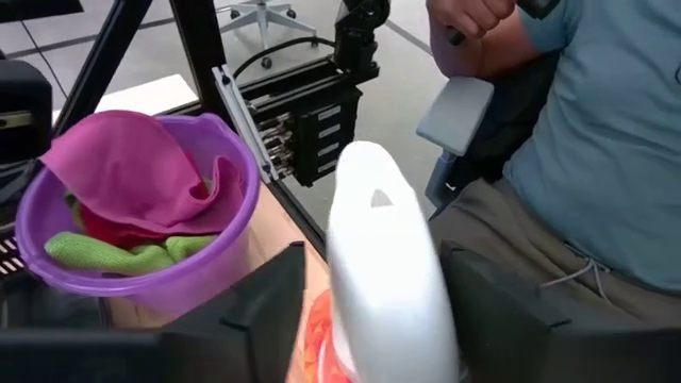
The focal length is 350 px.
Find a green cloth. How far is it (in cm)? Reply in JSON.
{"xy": [77, 250], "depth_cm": 21.9}
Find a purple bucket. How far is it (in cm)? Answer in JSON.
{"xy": [171, 290], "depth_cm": 24.0}
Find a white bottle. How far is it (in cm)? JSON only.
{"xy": [394, 330], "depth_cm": 8.3}
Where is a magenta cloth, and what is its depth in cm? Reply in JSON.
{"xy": [117, 160], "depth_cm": 27.0}
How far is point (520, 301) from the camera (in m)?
0.067
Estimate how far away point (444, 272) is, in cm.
10.0
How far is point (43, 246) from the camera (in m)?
0.223
